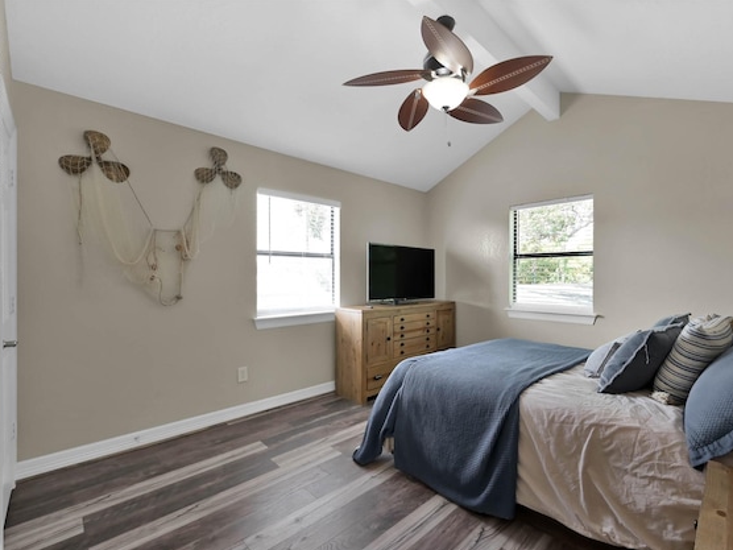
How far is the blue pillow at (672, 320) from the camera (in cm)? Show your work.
Edge pixels: (654, 324), (689, 318)
True size ≈ 21.9 cm
Apparent size = √((689 - 654)² + (324 - 318)²) = 36 px
Focal length ≈ 380 px
Depth = focal length × true size / apparent size = 380 × 21.9 / 36 = 231.2 cm
